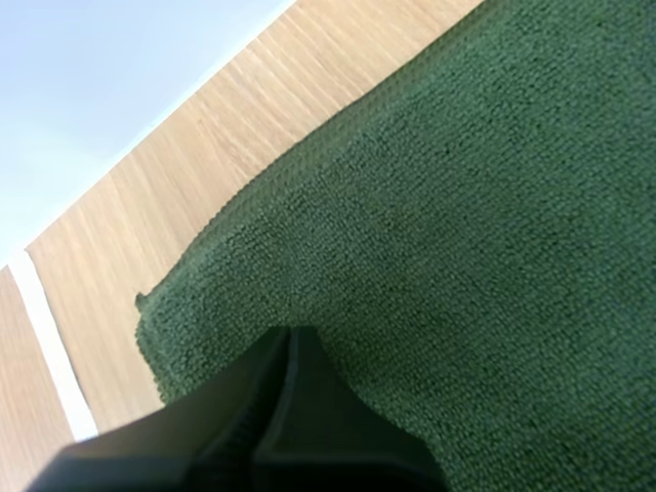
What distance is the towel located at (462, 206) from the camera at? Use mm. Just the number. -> 118
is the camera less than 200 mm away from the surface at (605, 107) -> Yep
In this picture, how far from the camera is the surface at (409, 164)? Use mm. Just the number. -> 124
